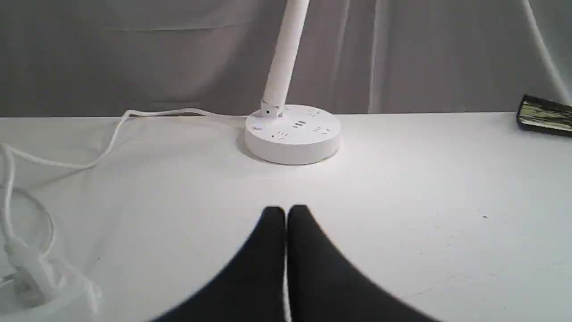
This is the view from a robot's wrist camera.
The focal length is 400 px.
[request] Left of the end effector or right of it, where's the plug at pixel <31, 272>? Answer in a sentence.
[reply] From the hand's current position, the plug at pixel <31, 272> is to the left.
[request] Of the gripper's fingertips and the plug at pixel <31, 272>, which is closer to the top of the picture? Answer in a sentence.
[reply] The gripper's fingertips are closer to the top edge than the plug at pixel <31, 272>.
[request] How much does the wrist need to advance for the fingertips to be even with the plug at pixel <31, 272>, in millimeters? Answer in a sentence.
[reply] Along the gripper's pointing direction, the plug at pixel <31, 272> lies ahead of the fingertips by 152 millimeters.
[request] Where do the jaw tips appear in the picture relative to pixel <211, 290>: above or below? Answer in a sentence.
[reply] In the picture, the jaw tips are above pixel <211, 290>.
